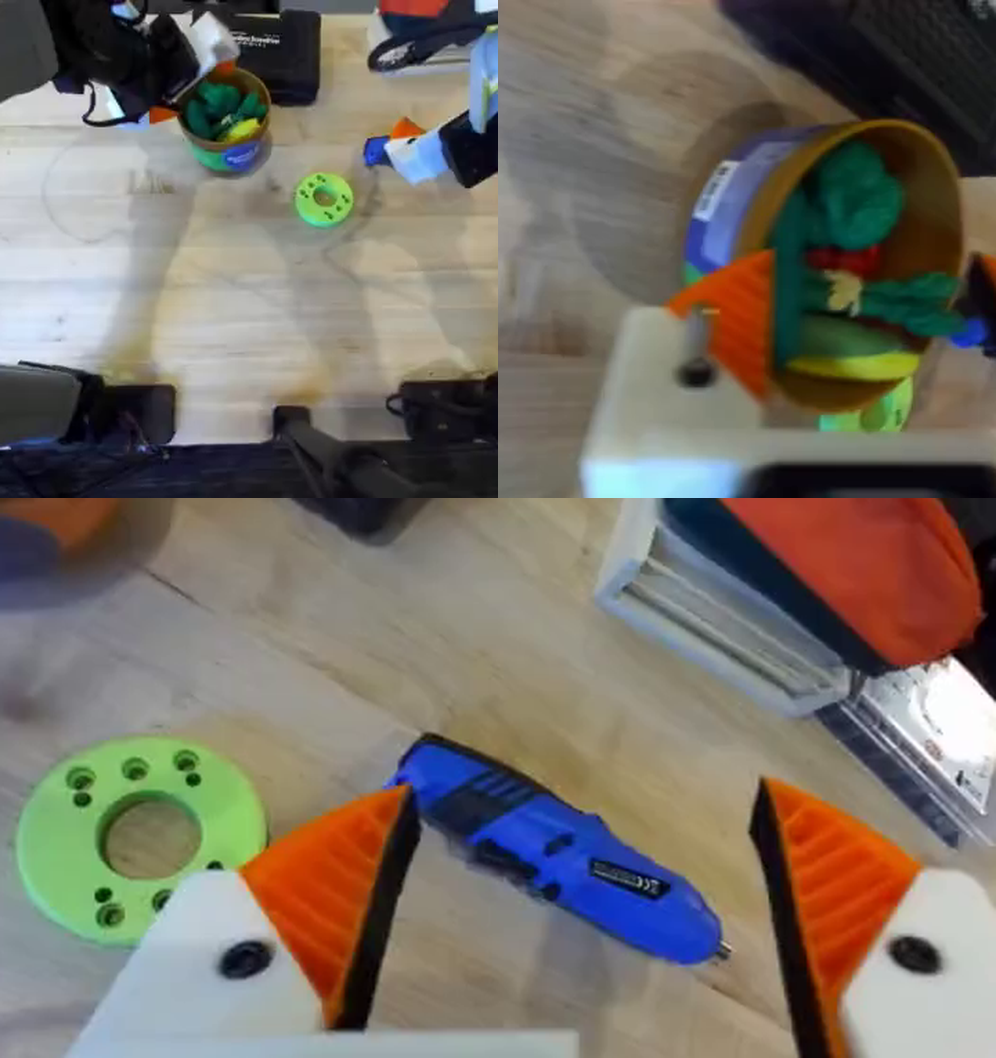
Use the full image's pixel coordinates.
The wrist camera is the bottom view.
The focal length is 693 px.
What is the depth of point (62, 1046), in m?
0.270
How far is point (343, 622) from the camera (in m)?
0.371
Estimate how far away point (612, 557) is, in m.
0.454
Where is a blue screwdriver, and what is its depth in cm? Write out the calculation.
Position in the image: (565, 858)
Opposite edges: (398, 763), (725, 946)
Span in pixels = sqrt((725 - 398)**2 + (946 - 763)**2) = 375 px
True span ~ 20.2 cm
Distance from the camera = focal length * true span / span in pixels = 693 * 20.2 / 375 = 37.3 cm
